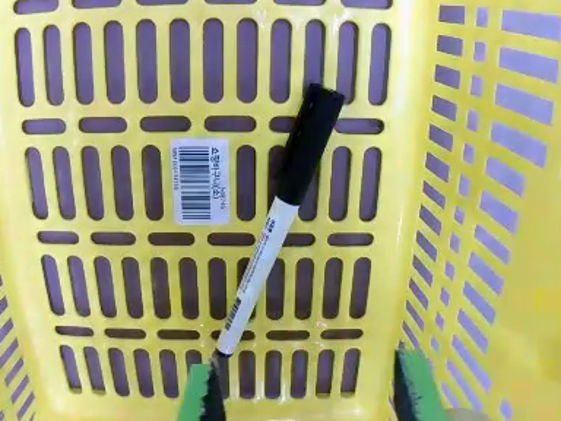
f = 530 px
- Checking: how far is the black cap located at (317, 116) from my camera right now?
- 0.205 m.
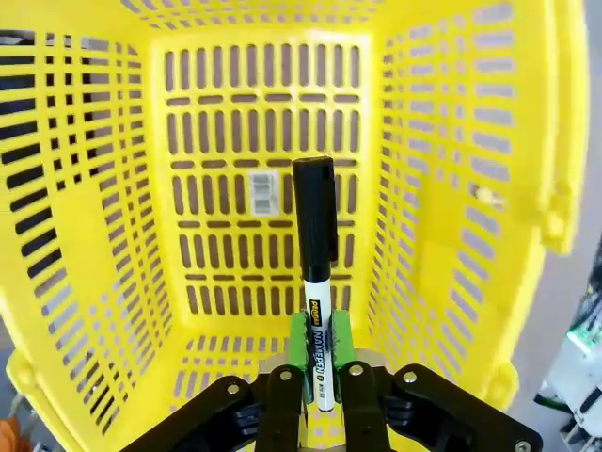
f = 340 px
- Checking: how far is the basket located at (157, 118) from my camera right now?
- 0.256 m.
